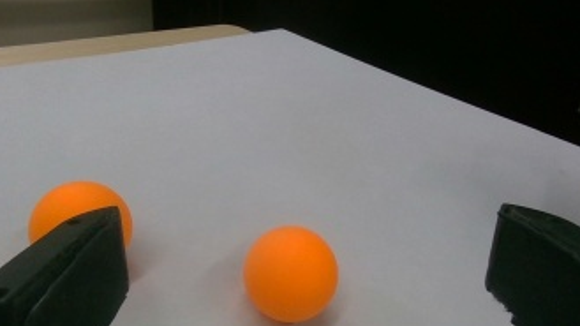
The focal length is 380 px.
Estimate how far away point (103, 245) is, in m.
0.076
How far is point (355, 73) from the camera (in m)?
0.457
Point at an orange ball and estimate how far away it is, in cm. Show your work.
Pixel: (290, 263)
Opposite edges: (290, 226), (290, 321)
Size in pixels = 321 - 226 = 95 px
True size ≈ 3.8 cm
Depth = focal length · true size / size in pixels = 380 · 3.8 / 95 = 15.2 cm
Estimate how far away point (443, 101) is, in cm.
43.3
